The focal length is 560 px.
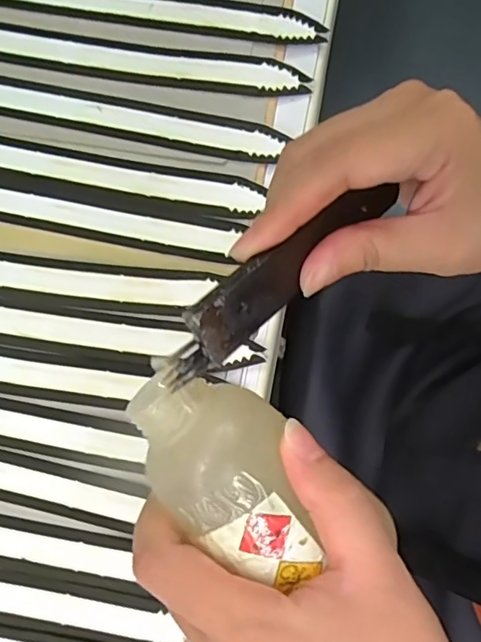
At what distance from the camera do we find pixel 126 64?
0.480 metres

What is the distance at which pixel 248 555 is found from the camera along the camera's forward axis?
19.7cm

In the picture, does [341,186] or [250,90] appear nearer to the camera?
[341,186]

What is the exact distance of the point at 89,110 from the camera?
474 millimetres

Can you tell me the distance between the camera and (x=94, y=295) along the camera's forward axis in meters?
0.444

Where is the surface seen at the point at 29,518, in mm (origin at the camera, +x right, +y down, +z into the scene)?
(-156, 147, 421)

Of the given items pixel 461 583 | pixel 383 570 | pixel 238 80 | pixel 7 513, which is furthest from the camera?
pixel 238 80

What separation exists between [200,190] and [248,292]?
0.898 ft

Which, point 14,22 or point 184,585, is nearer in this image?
point 184,585

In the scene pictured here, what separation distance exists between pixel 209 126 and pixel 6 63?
18.8 cm

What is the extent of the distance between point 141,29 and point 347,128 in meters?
0.364

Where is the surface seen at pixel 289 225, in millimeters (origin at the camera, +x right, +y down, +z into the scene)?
(18, -34, 196)

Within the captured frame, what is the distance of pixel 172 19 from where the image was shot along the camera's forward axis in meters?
0.483

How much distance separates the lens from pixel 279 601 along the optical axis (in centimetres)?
18.9

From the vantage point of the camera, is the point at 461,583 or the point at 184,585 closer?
the point at 184,585

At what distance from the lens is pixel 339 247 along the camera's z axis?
0.682 ft

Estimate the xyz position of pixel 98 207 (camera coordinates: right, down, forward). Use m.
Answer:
(-0.115, -0.092, 0.462)

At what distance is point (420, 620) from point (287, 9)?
0.469 meters

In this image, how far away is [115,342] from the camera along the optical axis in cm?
43.9

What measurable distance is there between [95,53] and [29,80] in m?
0.061

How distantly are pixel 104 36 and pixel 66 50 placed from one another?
0.115ft

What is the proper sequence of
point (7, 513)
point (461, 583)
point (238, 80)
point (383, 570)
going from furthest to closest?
point (238, 80) → point (7, 513) → point (461, 583) → point (383, 570)

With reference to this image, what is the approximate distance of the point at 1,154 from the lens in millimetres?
474
